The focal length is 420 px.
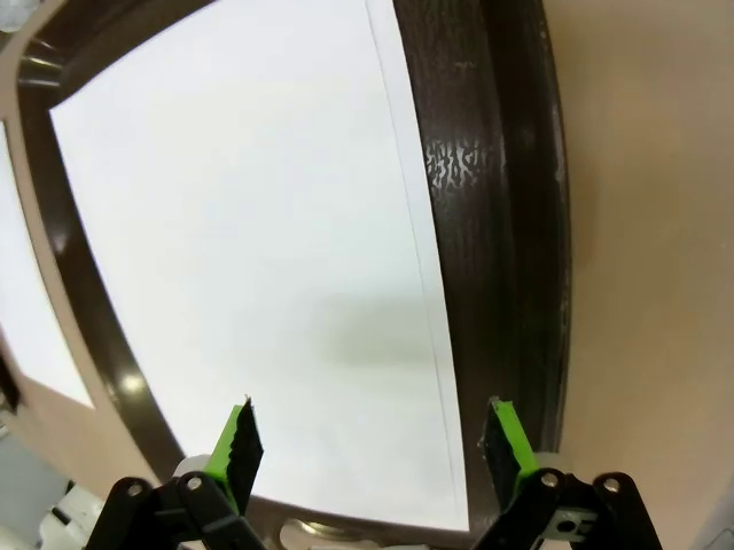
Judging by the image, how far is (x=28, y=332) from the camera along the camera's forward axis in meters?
0.353

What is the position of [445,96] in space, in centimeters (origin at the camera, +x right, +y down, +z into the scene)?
(2.7, -6.8, 13.5)

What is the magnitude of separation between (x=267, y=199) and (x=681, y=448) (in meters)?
0.238

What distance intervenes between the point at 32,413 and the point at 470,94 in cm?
72.2

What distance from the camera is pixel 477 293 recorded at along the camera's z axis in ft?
0.531

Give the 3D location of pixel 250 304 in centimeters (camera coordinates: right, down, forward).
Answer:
(-6.1, 0.9, 20.6)

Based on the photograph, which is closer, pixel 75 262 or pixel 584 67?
pixel 584 67

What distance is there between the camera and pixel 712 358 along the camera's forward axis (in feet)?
0.445

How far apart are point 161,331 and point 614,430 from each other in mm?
264

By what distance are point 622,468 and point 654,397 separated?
48 millimetres

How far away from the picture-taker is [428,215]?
6.20 inches

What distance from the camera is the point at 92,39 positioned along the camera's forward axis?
16.8 centimetres

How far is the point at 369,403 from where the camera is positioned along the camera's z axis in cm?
20.7

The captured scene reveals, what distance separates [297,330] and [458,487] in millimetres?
126

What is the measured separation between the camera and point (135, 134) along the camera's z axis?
7.36 inches

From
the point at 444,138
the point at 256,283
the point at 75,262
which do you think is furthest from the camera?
the point at 75,262

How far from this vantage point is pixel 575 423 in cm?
17.1

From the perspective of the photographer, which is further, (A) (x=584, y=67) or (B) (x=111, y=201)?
(B) (x=111, y=201)

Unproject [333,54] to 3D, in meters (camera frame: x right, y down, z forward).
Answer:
(-0.014, -0.089, 0.142)

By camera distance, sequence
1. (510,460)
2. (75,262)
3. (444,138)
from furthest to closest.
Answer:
(75,262), (444,138), (510,460)

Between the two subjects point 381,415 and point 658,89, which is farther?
point 381,415

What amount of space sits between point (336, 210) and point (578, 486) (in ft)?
0.439

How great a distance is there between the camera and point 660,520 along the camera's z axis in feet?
0.584
